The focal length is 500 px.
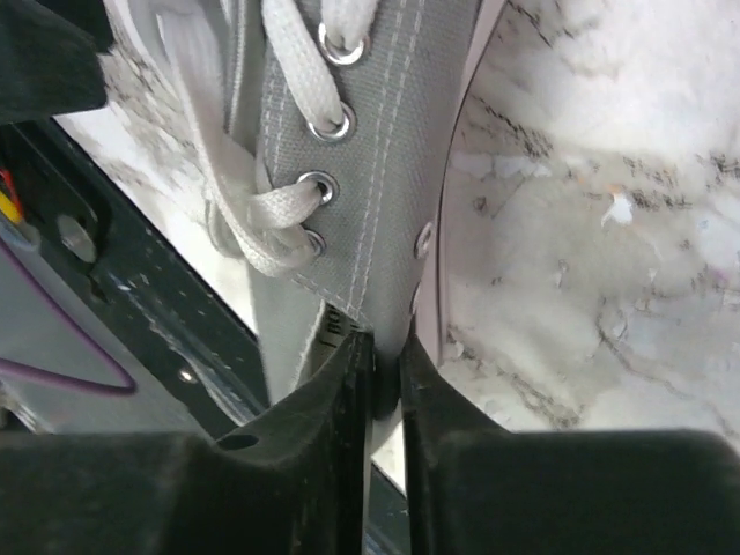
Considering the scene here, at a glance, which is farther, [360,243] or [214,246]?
[214,246]

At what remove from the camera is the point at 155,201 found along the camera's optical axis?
0.245 m

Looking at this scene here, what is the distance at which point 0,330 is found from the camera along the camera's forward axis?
0.511m

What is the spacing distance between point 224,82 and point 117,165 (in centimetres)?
13.7

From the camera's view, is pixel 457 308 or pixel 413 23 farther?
pixel 457 308

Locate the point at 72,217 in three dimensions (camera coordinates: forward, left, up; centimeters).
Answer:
(28.5, 16.3, 3.3)

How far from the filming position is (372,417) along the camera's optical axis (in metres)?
0.139

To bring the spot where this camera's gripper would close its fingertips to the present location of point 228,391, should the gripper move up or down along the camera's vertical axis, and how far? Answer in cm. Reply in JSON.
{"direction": "down", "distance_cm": 4.7}

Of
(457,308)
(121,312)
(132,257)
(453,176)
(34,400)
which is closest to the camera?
(453,176)

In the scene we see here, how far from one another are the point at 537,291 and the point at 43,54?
0.131 m

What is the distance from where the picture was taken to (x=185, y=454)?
3.5 centimetres

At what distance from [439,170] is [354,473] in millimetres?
73

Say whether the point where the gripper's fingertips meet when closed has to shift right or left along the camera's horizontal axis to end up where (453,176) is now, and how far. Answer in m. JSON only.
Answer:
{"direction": "right", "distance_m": 0.020}

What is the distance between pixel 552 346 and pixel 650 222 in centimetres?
5.2

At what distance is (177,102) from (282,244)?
0.101m

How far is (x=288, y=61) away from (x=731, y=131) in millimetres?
99

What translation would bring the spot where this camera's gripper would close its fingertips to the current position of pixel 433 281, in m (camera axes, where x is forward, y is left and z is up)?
(0.018, -0.016, 0.018)

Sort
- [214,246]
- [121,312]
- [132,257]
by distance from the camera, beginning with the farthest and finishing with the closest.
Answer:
[121,312] > [132,257] > [214,246]

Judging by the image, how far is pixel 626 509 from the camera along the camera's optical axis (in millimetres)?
29

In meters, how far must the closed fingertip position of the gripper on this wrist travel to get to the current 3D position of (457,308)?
0.035

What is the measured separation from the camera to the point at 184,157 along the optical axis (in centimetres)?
21.5

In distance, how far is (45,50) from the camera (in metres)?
0.094

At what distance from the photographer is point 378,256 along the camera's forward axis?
12.9 cm

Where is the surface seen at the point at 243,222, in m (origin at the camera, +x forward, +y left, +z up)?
(0.135, 0.033, 0.014)

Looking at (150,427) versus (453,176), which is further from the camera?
(150,427)

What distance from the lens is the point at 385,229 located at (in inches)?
4.94

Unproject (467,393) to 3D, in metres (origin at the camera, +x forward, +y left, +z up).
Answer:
(0.190, -0.038, -0.044)
